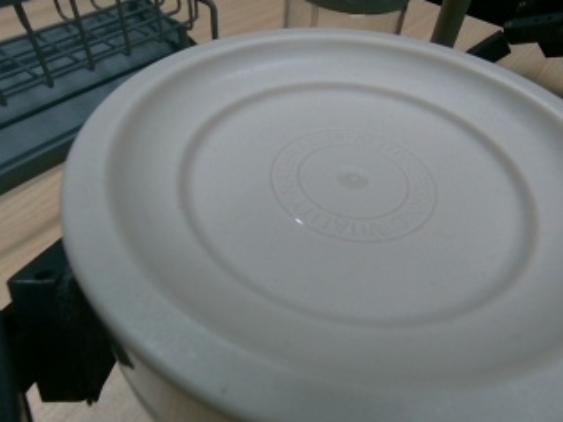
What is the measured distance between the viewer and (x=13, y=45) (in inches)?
10.53

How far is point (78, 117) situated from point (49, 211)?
69mm

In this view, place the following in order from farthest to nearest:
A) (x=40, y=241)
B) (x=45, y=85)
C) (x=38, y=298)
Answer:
(x=45, y=85)
(x=40, y=241)
(x=38, y=298)

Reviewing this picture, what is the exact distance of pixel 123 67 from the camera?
0.943ft

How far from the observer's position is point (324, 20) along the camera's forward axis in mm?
171

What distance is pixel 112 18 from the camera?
1.001 feet

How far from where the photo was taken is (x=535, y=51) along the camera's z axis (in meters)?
0.40

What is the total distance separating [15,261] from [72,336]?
170 mm

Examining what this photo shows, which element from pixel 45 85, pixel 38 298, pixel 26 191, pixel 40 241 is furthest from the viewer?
pixel 45 85

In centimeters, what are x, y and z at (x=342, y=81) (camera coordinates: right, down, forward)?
(1.8, -3.7, 11.2)

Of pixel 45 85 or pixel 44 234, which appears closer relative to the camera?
pixel 44 234

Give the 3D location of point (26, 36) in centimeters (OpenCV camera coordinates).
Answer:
(-17.4, -11.9, 27.0)

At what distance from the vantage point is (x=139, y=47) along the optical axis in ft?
0.99

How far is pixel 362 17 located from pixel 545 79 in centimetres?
29.0

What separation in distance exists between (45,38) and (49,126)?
7.5 cm

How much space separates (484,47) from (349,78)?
289mm

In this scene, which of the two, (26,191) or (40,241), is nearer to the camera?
(40,241)

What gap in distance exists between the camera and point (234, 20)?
0.40 metres

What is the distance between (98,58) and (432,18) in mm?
360

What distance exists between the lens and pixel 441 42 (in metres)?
0.20

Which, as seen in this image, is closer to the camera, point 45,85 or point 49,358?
point 49,358

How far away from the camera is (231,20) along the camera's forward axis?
40.4cm

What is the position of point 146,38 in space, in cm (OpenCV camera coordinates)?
(-10.4, -13.3, 30.2)
